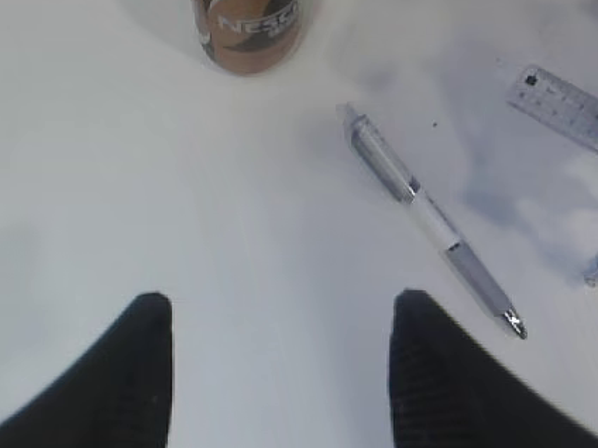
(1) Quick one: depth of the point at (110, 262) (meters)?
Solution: Roughly 0.357 m.
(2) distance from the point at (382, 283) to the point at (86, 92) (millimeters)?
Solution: Looks like 192 mm.
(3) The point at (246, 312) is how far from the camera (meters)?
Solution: I'd estimate 0.355 m.
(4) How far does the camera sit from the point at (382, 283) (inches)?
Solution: I'd estimate 14.2 in.
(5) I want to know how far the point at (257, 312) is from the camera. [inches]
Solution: 14.0 in, roughly.
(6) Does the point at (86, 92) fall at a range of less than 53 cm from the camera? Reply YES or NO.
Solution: YES
